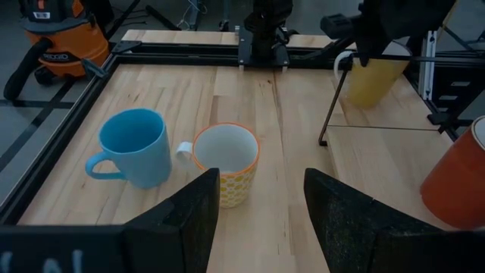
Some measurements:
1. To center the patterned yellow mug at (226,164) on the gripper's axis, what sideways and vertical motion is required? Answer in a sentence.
It's 1.4 inches left and 3.7 inches down in the gripper's frame.
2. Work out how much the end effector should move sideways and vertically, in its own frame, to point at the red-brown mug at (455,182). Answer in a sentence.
Aligning the claw with the red-brown mug at (455,182) in the gripper's frame takes 9.6 inches right and 3.7 inches down.
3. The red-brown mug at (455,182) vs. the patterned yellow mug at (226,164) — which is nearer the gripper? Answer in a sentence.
The answer is the patterned yellow mug.
